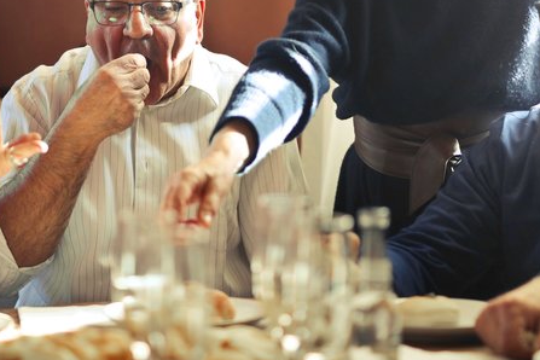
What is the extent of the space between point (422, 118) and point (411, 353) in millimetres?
906

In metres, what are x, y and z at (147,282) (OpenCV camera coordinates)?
(-0.11, 0.09, 1.17)

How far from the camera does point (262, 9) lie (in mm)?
3963

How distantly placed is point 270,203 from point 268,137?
37.3 inches

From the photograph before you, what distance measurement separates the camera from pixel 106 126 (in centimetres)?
233

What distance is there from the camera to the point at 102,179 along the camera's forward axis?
2430 mm

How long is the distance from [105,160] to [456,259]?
2.15 ft

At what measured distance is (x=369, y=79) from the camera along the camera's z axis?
8.46 ft

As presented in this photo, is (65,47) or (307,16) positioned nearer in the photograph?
(307,16)

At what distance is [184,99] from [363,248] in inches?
47.5

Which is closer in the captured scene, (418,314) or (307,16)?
(418,314)

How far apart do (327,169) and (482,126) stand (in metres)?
1.07

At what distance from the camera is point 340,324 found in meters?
1.30

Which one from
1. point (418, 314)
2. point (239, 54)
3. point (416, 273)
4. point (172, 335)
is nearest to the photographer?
point (172, 335)

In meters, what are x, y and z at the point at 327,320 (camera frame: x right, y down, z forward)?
(0.06, 0.13, 1.32)

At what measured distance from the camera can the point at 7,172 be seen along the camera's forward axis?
80.0 inches

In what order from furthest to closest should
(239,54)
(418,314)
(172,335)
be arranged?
(239,54)
(418,314)
(172,335)

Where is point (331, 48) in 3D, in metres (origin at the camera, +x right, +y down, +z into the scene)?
(0.11, -0.24, 2.52)

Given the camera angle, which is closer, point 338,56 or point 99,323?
point 99,323

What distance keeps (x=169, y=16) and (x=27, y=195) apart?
428mm

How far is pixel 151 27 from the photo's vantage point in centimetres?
244

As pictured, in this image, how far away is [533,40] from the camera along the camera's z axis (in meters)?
2.52

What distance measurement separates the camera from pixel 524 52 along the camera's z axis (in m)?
2.51
